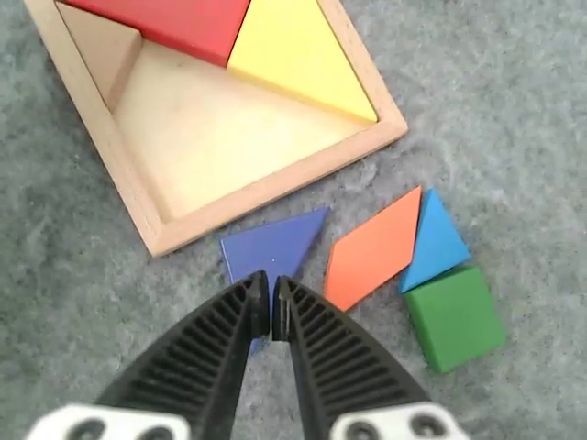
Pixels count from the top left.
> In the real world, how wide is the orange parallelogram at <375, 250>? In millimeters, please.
25
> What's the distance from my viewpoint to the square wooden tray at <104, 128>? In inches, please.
6.4
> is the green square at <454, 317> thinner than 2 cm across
no
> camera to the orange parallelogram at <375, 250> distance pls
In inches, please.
6.9
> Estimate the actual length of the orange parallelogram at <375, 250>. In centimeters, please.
5.1
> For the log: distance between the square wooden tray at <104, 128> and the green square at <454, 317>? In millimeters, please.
163
